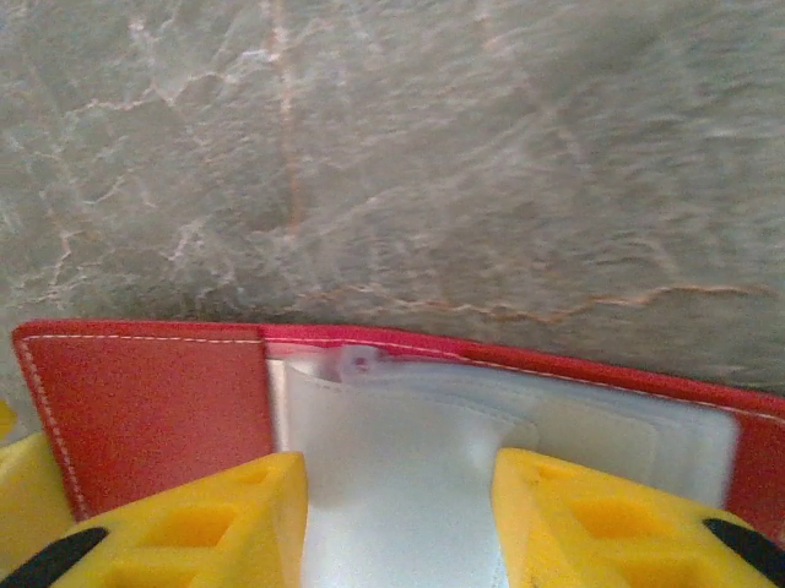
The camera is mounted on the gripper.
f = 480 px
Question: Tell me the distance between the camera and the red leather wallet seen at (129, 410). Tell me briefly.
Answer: I'd estimate 4.4 inches.

